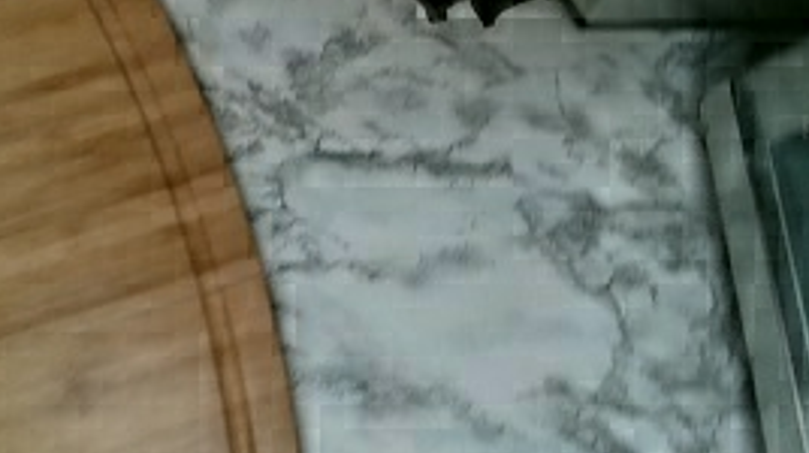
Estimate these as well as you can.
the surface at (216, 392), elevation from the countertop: 1.6 centimeters
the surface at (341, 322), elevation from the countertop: 0.0 centimeters
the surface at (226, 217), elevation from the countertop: 1.7 centimeters
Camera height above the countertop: 38.3 centimeters
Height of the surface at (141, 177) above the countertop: 1.8 centimeters
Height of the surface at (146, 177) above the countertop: 1.8 centimeters
